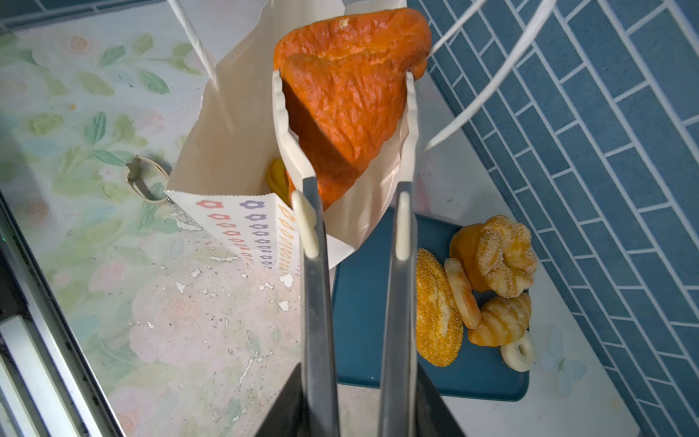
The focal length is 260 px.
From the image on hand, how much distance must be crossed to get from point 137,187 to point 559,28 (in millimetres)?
651

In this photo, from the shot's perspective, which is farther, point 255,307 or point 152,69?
point 152,69

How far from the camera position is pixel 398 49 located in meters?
0.151

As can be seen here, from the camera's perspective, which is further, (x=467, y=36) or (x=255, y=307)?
(x=467, y=36)

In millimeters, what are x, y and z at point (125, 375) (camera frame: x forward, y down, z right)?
(323, 185, -282)

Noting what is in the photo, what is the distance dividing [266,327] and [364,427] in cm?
20.3

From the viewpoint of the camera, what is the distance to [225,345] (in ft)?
1.174

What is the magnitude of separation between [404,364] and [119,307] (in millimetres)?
420

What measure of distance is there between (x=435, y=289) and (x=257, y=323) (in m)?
0.267

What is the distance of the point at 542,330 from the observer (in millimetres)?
505

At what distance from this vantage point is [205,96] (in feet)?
0.564

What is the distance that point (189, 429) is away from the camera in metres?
0.326

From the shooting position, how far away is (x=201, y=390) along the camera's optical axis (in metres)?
0.339

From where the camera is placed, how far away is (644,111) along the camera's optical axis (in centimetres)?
34.4

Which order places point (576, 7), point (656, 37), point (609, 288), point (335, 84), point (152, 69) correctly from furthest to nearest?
point (609, 288), point (152, 69), point (576, 7), point (656, 37), point (335, 84)

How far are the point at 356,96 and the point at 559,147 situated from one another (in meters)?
0.474

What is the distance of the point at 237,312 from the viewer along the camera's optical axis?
371mm

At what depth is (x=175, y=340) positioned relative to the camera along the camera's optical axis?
0.345m

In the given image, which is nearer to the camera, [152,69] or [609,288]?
[152,69]

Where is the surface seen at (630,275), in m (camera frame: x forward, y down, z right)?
(0.434, 0.092, 0.485)

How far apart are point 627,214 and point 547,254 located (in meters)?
0.165

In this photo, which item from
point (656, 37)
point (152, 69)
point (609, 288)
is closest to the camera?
point (656, 37)

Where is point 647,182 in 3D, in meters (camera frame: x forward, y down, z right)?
(0.368, -0.050, 0.432)
